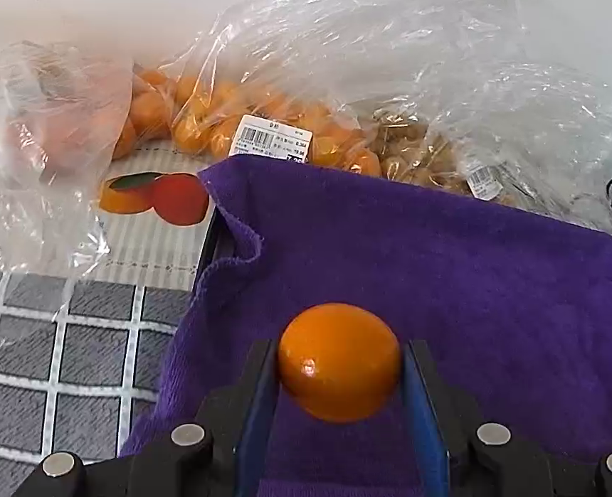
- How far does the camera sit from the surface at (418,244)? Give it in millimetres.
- 307 millimeters
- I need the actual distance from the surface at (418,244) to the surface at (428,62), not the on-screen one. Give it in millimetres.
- 167 millimeters
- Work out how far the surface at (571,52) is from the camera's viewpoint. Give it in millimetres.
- 375 millimeters
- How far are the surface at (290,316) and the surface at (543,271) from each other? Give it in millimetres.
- 213 millimeters
